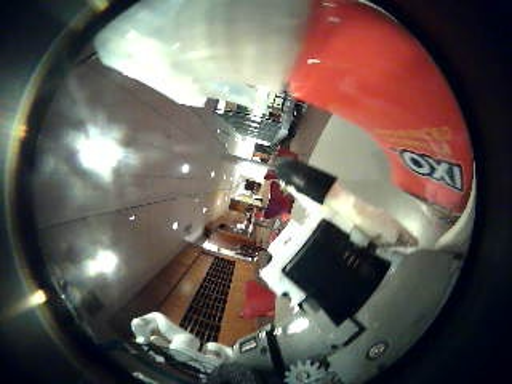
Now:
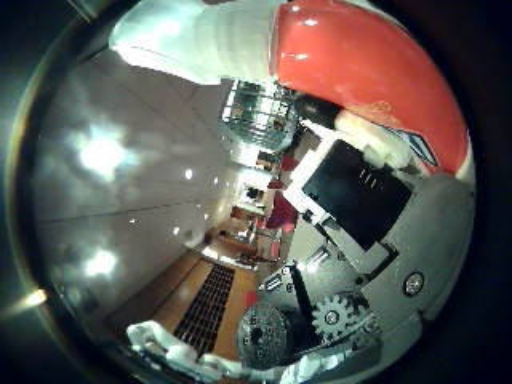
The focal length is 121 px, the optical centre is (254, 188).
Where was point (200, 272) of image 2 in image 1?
[201, 266]
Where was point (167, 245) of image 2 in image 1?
[167, 241]
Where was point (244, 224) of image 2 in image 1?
[242, 216]
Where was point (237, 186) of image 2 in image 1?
[234, 179]
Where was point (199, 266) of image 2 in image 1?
[199, 260]
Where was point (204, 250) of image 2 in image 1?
[203, 243]
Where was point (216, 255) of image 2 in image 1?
[216, 248]
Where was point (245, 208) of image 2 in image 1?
[243, 201]
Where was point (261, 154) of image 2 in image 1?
[258, 146]
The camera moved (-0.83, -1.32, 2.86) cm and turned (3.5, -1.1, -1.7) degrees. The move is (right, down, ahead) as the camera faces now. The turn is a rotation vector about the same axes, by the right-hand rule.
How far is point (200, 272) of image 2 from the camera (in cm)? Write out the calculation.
Same point in image 1: (201, 266)
Lens distortion: too large to triangulate
Estimated depth ≈ 336.1 cm
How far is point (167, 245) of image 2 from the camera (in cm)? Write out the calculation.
Same point in image 1: (167, 241)
Lens distortion: too large to triangulate
Estimated depth ≈ 288.7 cm
